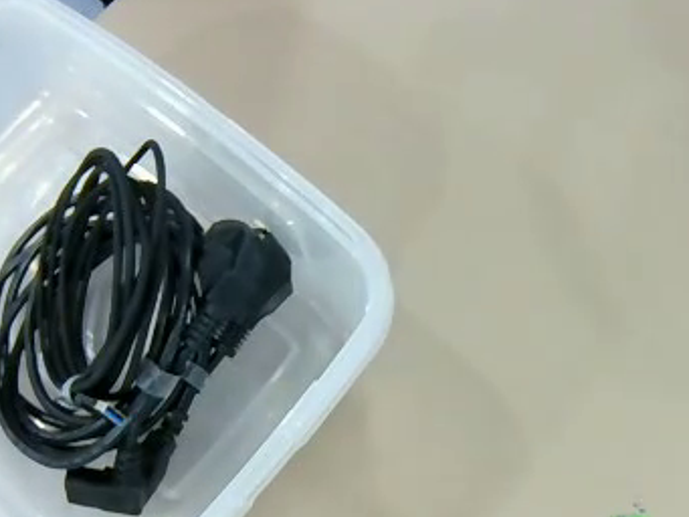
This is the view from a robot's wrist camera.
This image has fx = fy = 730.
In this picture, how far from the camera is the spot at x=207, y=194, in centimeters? 41.0
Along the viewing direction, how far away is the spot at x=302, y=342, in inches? 16.3
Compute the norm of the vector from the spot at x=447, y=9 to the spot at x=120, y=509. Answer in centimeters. 38.0
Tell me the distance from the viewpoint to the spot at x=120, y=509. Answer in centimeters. 35.5
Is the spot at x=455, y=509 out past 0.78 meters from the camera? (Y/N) N.
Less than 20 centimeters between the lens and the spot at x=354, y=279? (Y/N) N.
